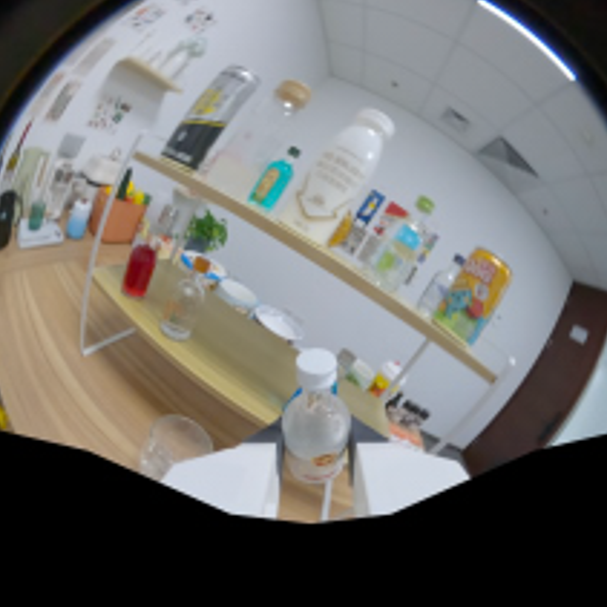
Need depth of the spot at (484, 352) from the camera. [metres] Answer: 1.936m.
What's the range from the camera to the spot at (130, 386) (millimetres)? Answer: 317mm.
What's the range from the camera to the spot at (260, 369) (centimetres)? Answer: 31.2cm.
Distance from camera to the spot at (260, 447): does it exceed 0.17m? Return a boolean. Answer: False
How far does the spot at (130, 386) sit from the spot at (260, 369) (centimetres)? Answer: 22.9cm.
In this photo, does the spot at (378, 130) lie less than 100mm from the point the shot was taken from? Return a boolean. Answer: False
